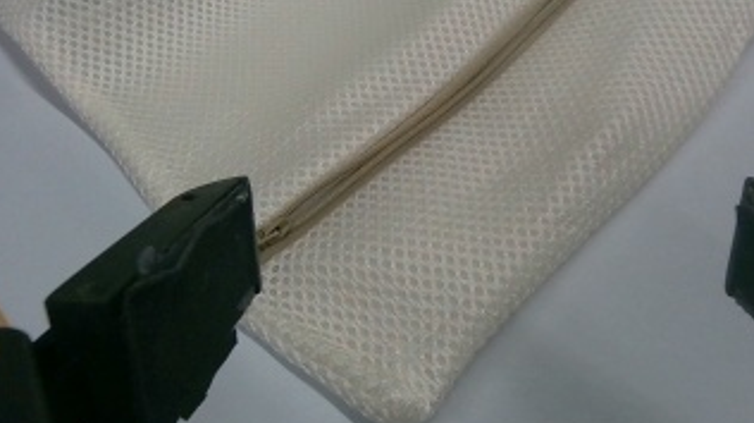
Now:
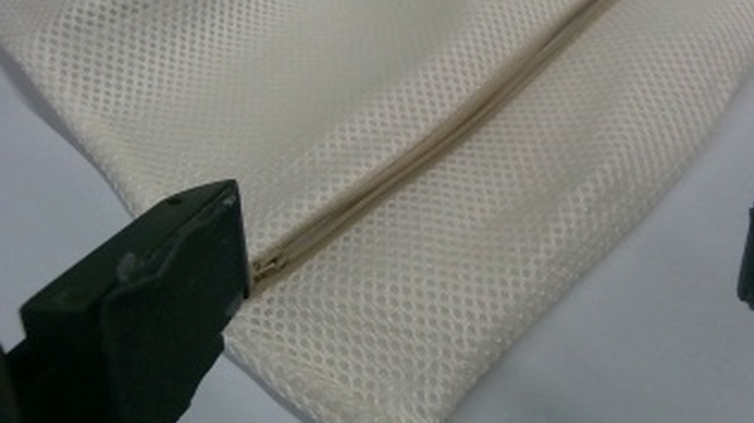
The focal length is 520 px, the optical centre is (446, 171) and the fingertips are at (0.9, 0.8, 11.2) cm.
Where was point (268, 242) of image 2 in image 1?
[271, 210]
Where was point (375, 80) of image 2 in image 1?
[375, 44]
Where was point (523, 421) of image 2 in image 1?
[533, 381]
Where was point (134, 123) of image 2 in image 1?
[135, 98]
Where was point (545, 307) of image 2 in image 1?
[554, 266]
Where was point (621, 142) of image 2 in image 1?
[631, 96]
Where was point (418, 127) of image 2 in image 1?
[420, 90]
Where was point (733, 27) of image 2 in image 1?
out of view
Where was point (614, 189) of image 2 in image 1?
[624, 145]
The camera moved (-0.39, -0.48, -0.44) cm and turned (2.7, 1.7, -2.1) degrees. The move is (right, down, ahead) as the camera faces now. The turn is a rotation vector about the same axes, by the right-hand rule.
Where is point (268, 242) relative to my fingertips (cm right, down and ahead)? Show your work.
In image 1: (271, 210)
Lens distortion: small
Without the rotation = (271, 210) rotated by (-2.7, -1.7, 2.1) degrees = (251, 228)
Parallax in x = 251 - 268 = -17 px
Pixels from centre = 251 - 446 = -195 px
Depth = (focal length * move right - pixels from centre * move ahead) / parallax = (520 * (-0.39) - (-195) * (-0.44)) / (-17) = (-202.8 - 85.8) / (-17) = -288.6 / (-17) = 17.0 cm
Right of the camera = (x - centre x) * depth / focal length = (268 - 446) * 17.0 / 520 = -5.8 cm
Down from the camera = (y - centre y) * depth / focal length = (242 - 171) * 17.0 / 520 = 2.3 cm
From the fingertips = (right, down, depth) - fingertips = (-5.8, 2.3, 17.0) - (0.9, 0.8, 11.2) = (-6.7, 1.5, 5.8) cm
Between the fingers? no
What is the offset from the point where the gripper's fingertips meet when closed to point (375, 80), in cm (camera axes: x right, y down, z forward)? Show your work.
In image 1: (375, 44)
Lens distortion: small
Without the rotation = (375, 44) rotated by (-2.7, -1.7, 2.1) degrees = (364, 66)
Parallax in y = 66 - 80 = -14 px
Pixels from centre = 66 - 171 = -105 px
Depth = (focal length * move down - pixels from centre * move ahead) / parallax = (520 * (-0.48) - (-105) * (-0.44)) / (-14) = (-249.6 - 46.2) / (-14) = -295.8 / (-14) = 21.1 cm
Right of the camera = (x - centre x) * depth / focal length = (375 - 446) * 21.1 / 520 = -2.9 cm
Down from the camera = (y - centre y) * depth / focal length = (80 - 171) * 21.1 / 520 = -3.7 cm
From the fingertips = (right, down, depth) - fingertips = (-2.9, -3.7, 21.1) - (0.9, 0.8, 11.2) = (-3.8, -4.5, 9.9) cm
Between the fingers? no
